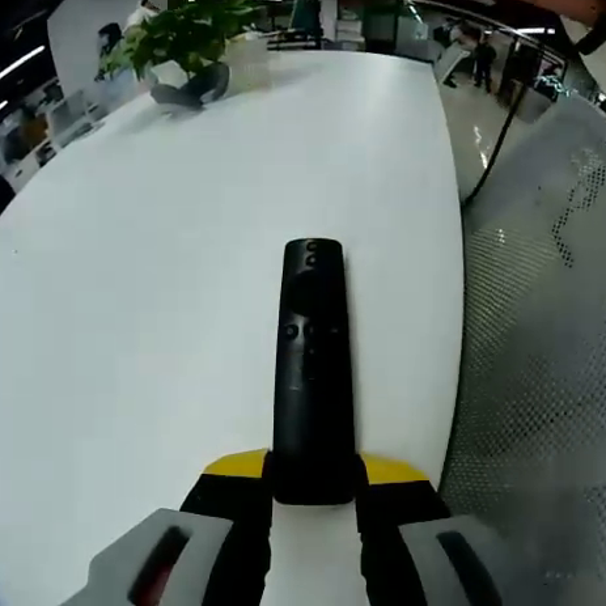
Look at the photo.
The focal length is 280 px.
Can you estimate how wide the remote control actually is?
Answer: 35 mm.
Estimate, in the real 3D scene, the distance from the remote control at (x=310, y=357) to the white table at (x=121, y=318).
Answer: 144 mm.
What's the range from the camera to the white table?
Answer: 163 mm.
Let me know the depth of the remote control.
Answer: 124 mm.
